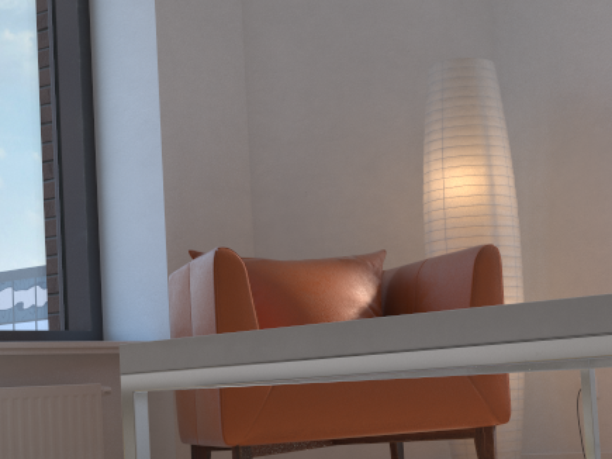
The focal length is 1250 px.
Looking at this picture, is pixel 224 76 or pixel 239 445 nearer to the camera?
pixel 239 445

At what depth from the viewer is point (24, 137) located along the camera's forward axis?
466cm

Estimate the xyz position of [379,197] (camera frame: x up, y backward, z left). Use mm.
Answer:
(123, -4881, -286)

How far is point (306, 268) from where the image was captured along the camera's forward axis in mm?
3936

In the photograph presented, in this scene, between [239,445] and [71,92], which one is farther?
[71,92]

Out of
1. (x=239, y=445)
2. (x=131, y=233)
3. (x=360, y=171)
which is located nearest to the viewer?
(x=239, y=445)

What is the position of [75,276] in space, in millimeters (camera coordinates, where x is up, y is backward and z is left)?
(-175, -4682, 830)

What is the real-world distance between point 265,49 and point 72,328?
4.22 feet

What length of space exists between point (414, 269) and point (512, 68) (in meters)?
1.24

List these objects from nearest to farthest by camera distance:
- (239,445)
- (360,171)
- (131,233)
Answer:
(239,445), (131,233), (360,171)

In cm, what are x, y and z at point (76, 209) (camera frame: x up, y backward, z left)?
(7, -470, 83)

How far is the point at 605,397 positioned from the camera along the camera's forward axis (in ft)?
15.0

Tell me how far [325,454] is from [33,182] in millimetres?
1460

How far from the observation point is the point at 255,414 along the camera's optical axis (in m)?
3.38

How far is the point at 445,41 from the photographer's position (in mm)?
4988

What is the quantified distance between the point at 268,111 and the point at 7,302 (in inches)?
47.2

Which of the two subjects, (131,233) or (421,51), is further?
(421,51)

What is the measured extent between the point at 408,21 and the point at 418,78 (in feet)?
0.75

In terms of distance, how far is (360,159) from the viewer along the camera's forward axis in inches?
193

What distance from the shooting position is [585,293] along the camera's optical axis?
466 centimetres

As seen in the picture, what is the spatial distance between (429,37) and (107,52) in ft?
4.07

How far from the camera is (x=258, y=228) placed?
482 cm

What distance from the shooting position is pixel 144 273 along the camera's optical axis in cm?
453
